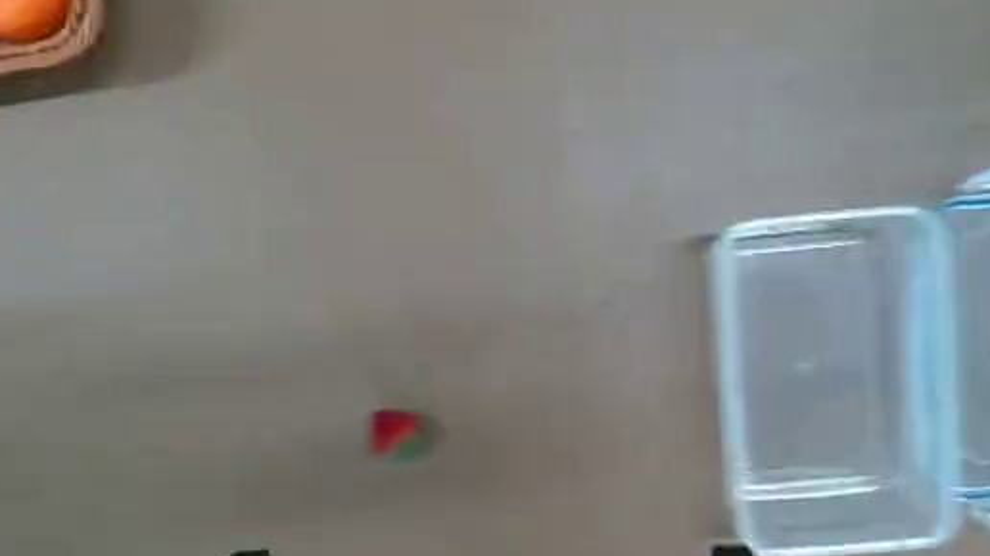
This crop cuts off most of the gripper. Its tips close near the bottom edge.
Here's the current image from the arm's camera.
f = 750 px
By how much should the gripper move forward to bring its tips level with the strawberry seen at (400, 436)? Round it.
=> Still 32 centimetres.
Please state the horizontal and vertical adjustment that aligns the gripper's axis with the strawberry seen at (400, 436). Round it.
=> Shift 8 centimetres left and 8 centimetres down.
